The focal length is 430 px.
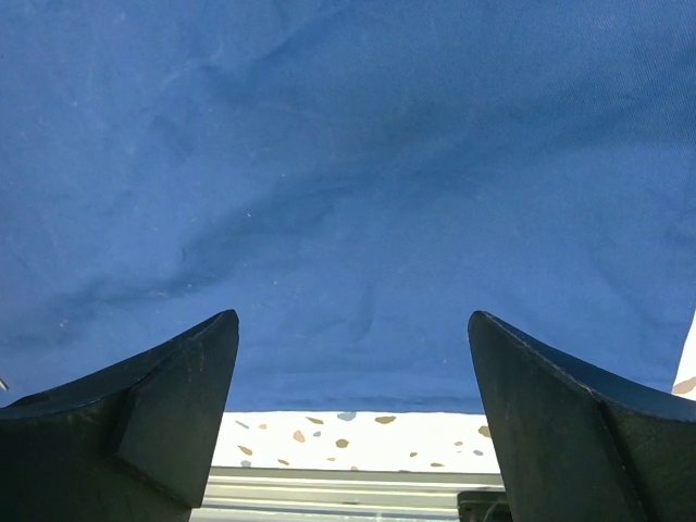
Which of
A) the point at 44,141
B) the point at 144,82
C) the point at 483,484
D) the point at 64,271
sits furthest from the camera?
the point at 483,484

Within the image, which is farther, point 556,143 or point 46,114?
point 46,114

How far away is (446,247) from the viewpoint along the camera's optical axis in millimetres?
234

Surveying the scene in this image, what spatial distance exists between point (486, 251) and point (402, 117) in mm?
88

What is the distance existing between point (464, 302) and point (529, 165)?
3.49 inches

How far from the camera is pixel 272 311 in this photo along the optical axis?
28.1cm

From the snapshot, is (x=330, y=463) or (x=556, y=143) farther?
(x=330, y=463)

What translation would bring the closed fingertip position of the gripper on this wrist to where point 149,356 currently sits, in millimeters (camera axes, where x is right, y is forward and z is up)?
(-47, -50, -3)

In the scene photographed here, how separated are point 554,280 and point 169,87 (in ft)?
0.718

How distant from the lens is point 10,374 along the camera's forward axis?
0.367 metres

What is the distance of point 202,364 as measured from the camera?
4.51 inches

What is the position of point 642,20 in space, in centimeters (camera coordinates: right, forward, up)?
(10.5, 15.6, 9.1)

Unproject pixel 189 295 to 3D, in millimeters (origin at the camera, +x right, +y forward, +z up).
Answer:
(-110, 282, -18)

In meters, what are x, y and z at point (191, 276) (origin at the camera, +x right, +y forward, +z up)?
(-0.103, 0.266, -0.006)

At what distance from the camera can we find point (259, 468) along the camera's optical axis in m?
0.434

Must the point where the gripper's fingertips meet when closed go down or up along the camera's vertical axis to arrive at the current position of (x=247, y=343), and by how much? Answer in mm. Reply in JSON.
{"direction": "down", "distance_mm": 35}

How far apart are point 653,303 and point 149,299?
0.302 m

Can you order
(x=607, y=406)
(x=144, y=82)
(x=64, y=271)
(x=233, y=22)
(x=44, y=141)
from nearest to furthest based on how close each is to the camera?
(x=607, y=406), (x=233, y=22), (x=144, y=82), (x=44, y=141), (x=64, y=271)

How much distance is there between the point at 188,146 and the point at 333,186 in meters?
0.075

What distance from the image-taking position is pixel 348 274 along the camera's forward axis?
256mm

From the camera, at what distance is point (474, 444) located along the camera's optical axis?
1.172 feet

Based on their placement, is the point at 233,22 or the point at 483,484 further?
the point at 483,484

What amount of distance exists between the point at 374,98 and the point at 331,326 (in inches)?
5.93

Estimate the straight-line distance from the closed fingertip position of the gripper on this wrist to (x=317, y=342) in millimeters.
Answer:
148

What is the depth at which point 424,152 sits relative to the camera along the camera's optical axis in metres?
0.196

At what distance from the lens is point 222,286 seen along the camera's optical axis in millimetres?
275

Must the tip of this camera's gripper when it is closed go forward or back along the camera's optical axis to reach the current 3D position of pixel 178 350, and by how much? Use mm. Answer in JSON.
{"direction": "back", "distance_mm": 47}
